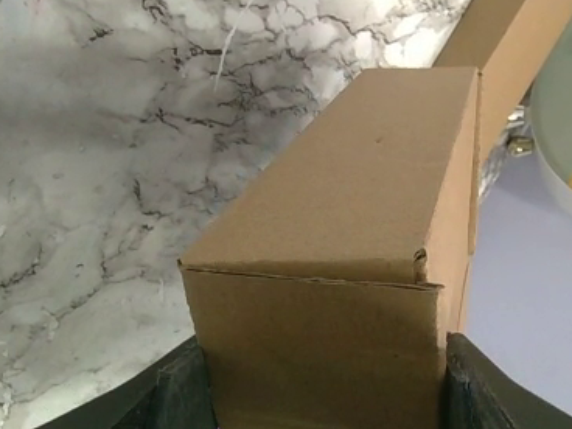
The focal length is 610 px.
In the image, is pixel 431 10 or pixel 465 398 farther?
pixel 431 10

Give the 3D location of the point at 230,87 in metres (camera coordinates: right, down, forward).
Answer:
(-0.021, -0.050, 0.250)

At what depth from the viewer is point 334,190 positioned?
0.455 ft

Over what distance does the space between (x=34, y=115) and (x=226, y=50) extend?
78mm

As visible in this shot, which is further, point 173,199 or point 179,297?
point 179,297

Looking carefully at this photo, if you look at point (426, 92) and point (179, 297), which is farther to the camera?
point (179, 297)

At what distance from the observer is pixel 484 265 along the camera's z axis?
77.0cm

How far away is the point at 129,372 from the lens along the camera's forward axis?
0.30m

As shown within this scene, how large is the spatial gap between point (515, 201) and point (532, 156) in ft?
0.20

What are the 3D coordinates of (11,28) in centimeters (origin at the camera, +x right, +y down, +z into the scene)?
(-7.0, -4.7, 16.9)

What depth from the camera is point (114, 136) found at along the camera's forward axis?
215 millimetres

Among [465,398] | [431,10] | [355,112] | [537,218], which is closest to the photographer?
[465,398]

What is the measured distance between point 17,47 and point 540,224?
698 millimetres

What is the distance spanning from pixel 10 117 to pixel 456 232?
0.13 m

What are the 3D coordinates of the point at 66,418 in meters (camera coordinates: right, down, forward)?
(-0.033, 0.031, 0.092)

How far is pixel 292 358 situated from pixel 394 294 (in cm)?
2.7

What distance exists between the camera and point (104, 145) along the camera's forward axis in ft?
0.70

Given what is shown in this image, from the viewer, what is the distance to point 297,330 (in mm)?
116

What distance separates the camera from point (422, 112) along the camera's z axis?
0.18 meters

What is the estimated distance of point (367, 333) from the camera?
0.11 metres

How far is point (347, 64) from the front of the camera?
1.020ft

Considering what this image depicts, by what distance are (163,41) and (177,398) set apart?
0.14m

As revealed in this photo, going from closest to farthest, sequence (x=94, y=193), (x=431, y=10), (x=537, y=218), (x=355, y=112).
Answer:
(x=355, y=112) < (x=94, y=193) < (x=431, y=10) < (x=537, y=218)
